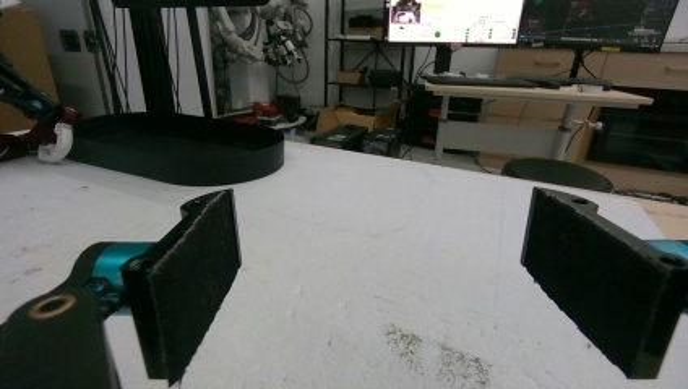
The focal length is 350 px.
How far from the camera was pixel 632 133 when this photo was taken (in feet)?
7.02

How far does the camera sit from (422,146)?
9.466 feet

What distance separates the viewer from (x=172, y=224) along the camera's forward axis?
274mm

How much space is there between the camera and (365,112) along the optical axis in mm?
2815

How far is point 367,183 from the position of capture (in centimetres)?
37.0

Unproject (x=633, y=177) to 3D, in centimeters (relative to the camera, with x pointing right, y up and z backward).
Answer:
(178.4, 10.2, -215.1)

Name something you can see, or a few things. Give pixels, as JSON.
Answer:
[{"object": "tray", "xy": [174, 149]}]

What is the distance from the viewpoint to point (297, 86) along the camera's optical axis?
3362 mm

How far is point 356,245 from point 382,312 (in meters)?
0.07

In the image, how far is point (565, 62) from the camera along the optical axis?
2067 mm

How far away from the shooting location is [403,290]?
21.0 centimetres

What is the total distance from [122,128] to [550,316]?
0.57 meters

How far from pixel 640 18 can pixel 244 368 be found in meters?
1.91

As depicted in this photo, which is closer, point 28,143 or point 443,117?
point 28,143

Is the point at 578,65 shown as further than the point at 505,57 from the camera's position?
No

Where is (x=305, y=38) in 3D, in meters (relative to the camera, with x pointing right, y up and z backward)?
(-0.340, 1.408, -3.174)

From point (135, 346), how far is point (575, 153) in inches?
102.27

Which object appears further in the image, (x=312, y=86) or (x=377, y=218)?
(x=312, y=86)
